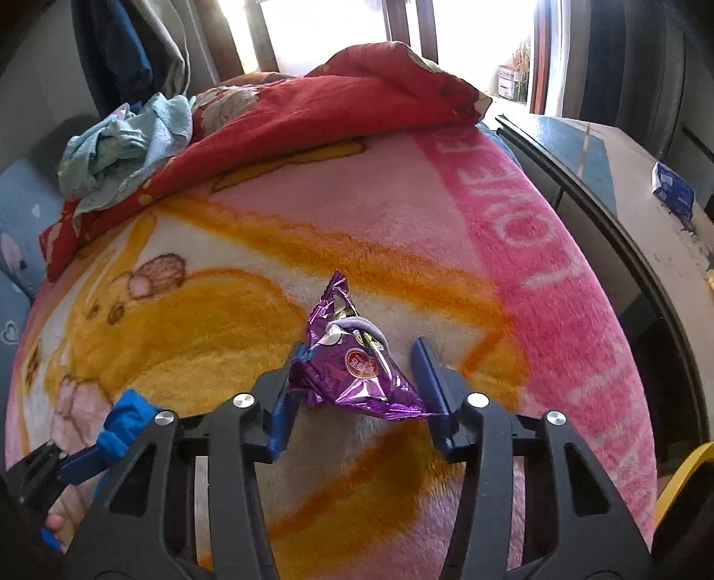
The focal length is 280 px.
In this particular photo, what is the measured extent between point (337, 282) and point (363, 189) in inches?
3.83

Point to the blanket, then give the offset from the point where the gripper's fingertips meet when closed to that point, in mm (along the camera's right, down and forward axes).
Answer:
(214,321), offset (-86, -14, 18)

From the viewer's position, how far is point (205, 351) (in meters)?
0.137

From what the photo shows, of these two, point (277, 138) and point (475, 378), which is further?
point (277, 138)

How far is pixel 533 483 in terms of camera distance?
0.051m

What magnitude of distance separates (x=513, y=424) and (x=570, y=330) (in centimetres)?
7.5

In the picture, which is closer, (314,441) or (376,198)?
(314,441)

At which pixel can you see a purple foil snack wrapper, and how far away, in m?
(357, 370), 0.098 m

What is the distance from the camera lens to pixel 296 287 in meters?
0.153

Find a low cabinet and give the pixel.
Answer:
(625, 209)

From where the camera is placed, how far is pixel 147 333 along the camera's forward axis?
0.492ft

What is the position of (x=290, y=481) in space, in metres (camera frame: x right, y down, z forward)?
(-0.028, 0.084, 0.093)

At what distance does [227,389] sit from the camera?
0.122m

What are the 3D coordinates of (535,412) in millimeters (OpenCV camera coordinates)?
(79, 56, 93)

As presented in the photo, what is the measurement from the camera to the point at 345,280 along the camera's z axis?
13.8cm

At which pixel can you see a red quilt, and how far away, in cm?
[338, 98], 24.0 cm

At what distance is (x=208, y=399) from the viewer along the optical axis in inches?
4.68

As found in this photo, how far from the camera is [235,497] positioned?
0.042 metres

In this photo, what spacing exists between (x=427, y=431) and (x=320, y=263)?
0.108 meters

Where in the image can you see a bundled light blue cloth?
(120, 147)

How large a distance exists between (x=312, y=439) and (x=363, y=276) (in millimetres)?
88
